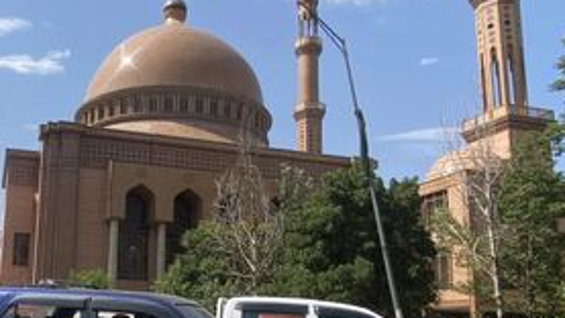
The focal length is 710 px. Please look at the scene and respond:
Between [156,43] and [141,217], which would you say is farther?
[156,43]

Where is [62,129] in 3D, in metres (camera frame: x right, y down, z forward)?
(-13.55, -1.86, 42.46)

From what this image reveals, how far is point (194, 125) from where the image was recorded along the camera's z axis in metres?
51.6

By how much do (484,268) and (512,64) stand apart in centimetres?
1677

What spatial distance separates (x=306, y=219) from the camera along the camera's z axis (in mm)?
26088

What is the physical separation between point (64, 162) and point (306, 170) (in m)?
15.6

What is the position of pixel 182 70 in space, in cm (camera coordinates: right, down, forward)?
(-768, -668, 5392)

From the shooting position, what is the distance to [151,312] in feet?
15.9

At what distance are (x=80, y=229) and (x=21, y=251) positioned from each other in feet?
19.4

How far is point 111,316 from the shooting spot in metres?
4.90

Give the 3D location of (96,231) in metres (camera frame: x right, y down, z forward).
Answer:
(-11.24, 4.34, 41.55)

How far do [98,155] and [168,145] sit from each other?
4459 millimetres

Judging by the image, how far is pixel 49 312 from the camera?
16.3ft

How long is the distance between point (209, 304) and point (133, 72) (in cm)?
3122

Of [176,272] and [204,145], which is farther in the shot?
[204,145]

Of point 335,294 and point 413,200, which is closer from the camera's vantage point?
point 335,294

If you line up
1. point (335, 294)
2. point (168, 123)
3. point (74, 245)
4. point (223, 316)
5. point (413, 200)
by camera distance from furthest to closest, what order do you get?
point (168, 123), point (74, 245), point (413, 200), point (335, 294), point (223, 316)

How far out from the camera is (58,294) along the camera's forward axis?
5.07 m

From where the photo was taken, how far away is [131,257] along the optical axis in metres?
43.5

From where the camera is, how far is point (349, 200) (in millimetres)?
26685

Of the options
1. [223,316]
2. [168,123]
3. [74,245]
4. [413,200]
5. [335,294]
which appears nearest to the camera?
[223,316]

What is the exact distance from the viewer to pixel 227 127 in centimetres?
5240

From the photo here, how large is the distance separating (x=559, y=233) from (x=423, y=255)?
19.3 ft
